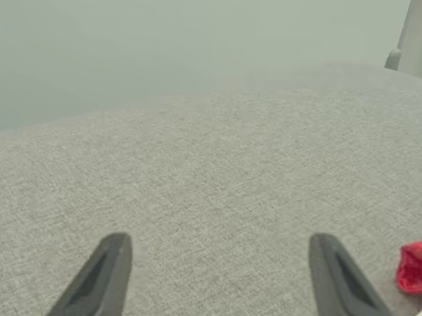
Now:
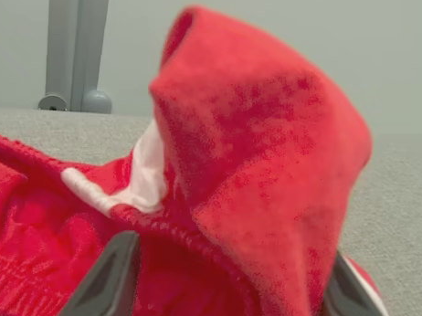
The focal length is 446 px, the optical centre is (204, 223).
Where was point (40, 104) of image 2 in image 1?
out of view
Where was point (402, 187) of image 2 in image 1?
[247, 128]
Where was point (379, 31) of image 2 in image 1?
out of view
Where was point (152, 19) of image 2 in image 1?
out of view
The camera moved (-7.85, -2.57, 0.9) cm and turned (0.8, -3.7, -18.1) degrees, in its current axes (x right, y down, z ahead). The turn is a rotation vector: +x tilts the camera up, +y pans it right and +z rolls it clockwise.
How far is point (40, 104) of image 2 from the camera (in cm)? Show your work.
Match in image 1: out of view, so can't triangulate
Depth by eye ~ 59.1 cm
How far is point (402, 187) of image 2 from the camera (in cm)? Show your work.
Match in image 1: (247, 128)
Lens distortion: small
Without the rotation = (247, 128) rotated by (-0.8, 3.7, 18.1) degrees = (302, 156)
Parallax in x = 302 - 402 = -100 px
Pixels from centre = 302 - 204 = 98 px
Depth = (focal length * move right - pixels from centre * move ahead) / parallax = (446 * (-7.85) - 98 * 0.9) / (-100) = (-3501.1 - 88.2) / (-100) = -3589.3 / (-100) = 35.9 cm
